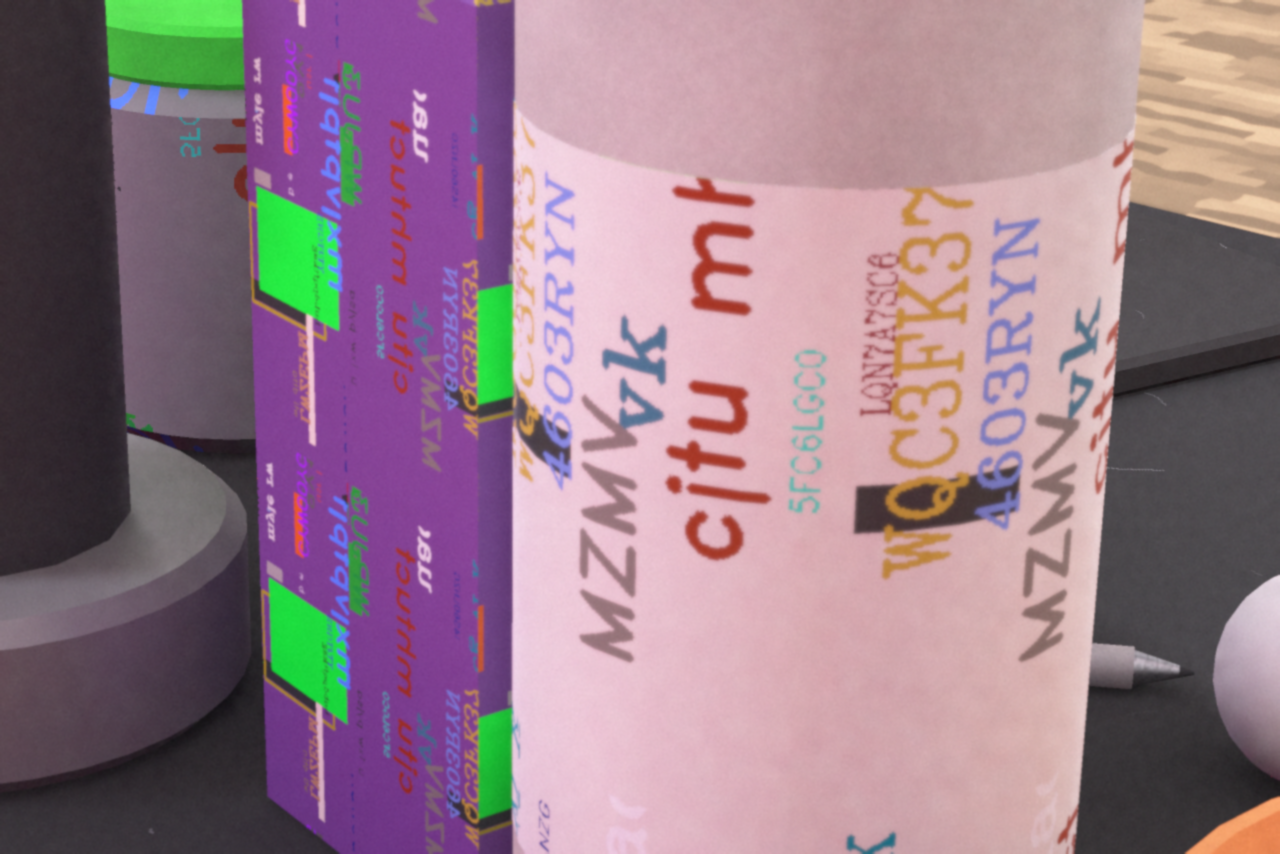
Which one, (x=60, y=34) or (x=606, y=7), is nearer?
(x=606, y=7)

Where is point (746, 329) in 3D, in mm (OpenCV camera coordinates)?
(14, -13, 378)

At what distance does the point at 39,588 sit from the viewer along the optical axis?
53.6cm

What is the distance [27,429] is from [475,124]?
14.5cm

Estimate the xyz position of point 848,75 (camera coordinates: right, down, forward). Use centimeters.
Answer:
(2.6, -4.4, 36.4)

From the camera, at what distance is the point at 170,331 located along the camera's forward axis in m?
0.677

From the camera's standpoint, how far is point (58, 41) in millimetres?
516

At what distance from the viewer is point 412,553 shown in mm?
472

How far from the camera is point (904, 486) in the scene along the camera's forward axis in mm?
385

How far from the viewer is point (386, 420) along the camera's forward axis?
46.9 centimetres

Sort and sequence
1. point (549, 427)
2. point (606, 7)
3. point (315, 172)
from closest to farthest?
point (606, 7) → point (549, 427) → point (315, 172)

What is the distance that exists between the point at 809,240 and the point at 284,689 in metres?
0.185

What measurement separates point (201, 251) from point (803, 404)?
0.316 meters

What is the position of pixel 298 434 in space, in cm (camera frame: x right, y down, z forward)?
(-5.9, 0.1, 49.5)

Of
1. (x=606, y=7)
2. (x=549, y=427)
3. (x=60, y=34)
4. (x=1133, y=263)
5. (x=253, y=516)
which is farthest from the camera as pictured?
(x=1133, y=263)

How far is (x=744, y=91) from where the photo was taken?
0.366 meters

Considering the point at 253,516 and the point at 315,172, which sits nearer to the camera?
the point at 315,172

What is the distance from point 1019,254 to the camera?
38.0cm

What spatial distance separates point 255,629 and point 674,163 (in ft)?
0.838

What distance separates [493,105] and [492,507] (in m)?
0.065

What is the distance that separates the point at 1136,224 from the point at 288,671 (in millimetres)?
404

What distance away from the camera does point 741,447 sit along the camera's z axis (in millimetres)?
384
